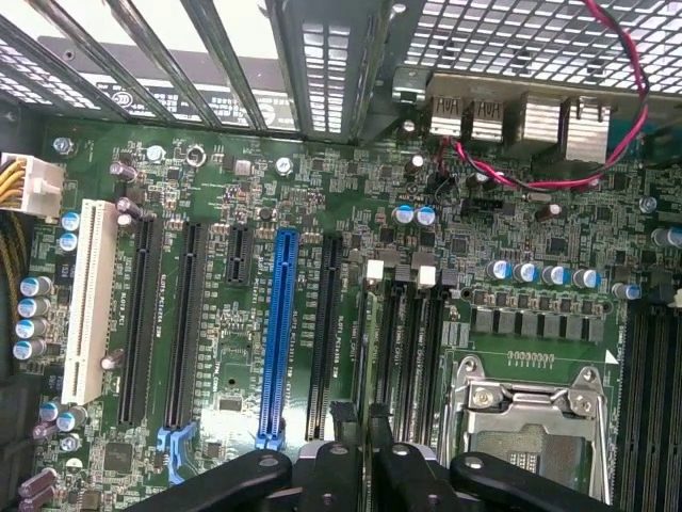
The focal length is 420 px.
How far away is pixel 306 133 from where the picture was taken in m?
0.183

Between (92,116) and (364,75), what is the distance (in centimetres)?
13.3

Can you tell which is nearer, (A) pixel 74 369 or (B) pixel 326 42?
(B) pixel 326 42

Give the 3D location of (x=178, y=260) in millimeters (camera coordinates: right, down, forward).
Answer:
(-73, 0, 189)

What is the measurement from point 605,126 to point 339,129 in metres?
0.107

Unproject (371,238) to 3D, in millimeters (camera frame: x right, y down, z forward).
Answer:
(14, -10, 192)

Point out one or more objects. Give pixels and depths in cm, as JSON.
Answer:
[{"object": "green motherboard", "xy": [319, 203], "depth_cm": 19.1}]

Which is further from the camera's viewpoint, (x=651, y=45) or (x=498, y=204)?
(x=498, y=204)

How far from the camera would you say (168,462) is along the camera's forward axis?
0.172 m

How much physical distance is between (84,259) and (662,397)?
26.4 cm

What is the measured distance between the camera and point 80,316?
0.174 m

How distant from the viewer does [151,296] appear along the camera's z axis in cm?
18.6

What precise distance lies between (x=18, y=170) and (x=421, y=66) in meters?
0.161

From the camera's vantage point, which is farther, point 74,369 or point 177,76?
point 74,369

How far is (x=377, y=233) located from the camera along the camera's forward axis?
192 millimetres

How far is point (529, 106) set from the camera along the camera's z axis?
0.166 meters

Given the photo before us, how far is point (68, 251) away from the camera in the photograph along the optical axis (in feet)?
0.593

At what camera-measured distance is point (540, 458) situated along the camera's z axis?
0.618 ft
